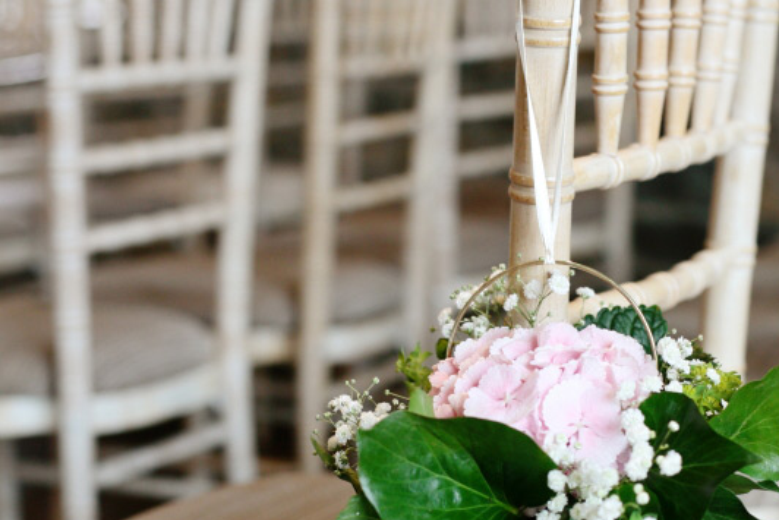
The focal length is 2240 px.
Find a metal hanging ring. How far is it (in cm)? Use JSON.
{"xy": [554, 265], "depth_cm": 107.5}
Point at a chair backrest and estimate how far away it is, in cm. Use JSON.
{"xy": [671, 72], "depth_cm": 126.2}
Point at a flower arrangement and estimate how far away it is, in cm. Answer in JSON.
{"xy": [557, 463], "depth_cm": 100.3}
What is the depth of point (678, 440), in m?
1.014
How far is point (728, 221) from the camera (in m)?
1.409
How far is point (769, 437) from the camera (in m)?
1.055
